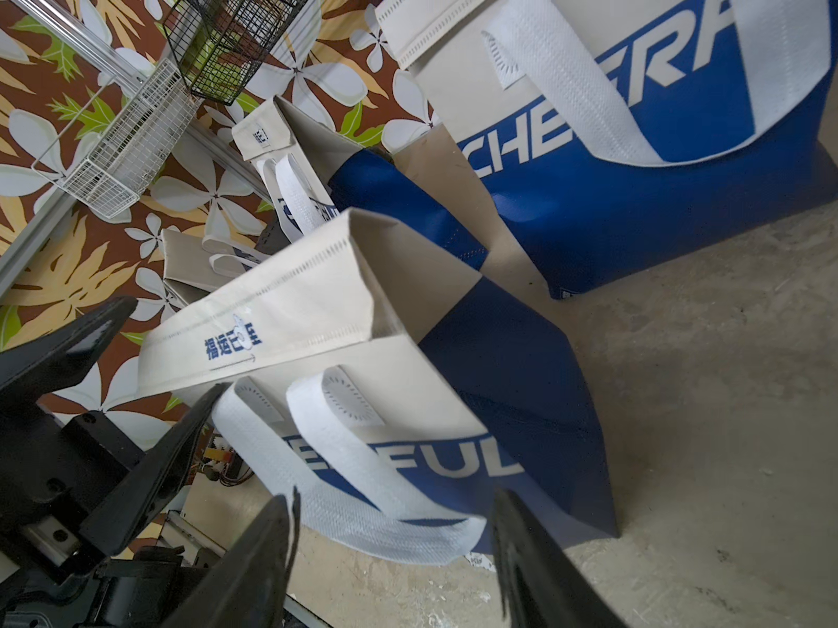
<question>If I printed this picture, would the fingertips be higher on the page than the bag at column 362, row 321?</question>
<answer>No.</answer>
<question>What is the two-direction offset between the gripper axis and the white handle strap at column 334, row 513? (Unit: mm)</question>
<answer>The sideways and vertical offset from the gripper's axis to the white handle strap at column 334, row 513 is 29 mm left and 79 mm down.</answer>
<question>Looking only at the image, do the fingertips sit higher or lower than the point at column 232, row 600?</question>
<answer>The fingertips are higher in the image.</answer>
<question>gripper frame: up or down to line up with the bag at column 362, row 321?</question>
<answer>In gripper coordinates, pointing straight at the bag at column 362, row 321 requires the gripper to move up.</answer>
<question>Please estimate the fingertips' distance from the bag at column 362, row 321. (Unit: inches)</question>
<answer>approx 2 in</answer>
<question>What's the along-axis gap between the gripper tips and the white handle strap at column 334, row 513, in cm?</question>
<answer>The white handle strap at column 334, row 513 is 6 cm ahead.</answer>
